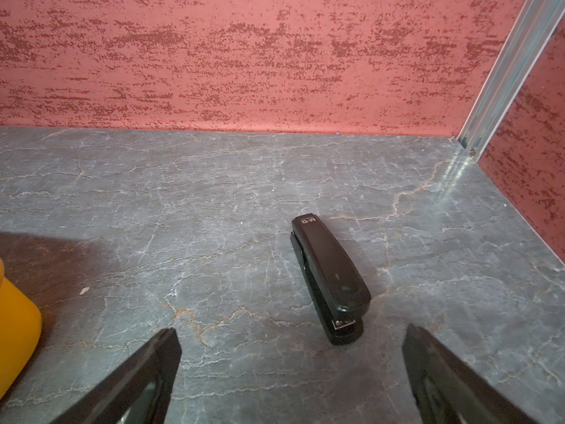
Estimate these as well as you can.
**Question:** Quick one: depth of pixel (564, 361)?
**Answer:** The camera is 172 mm from pixel (564, 361).

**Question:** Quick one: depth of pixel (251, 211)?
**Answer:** The camera is 283 mm from pixel (251, 211).

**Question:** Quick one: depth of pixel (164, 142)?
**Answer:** The camera is 391 mm from pixel (164, 142).

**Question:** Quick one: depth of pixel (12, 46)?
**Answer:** The camera is 385 mm from pixel (12, 46).

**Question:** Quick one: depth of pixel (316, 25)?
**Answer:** The camera is 339 mm from pixel (316, 25).

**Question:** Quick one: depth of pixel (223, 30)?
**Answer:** The camera is 350 mm from pixel (223, 30).

